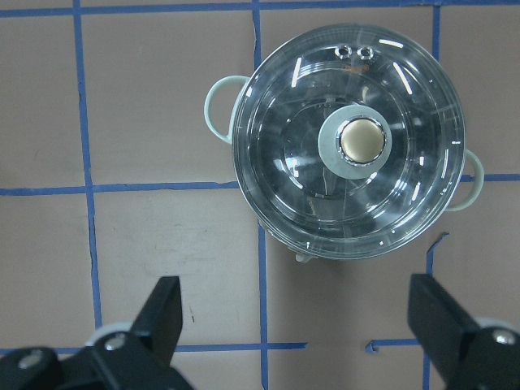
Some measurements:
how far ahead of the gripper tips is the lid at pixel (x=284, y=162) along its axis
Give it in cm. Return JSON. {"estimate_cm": 30.8}
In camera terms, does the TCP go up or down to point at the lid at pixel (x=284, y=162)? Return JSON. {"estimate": "up"}
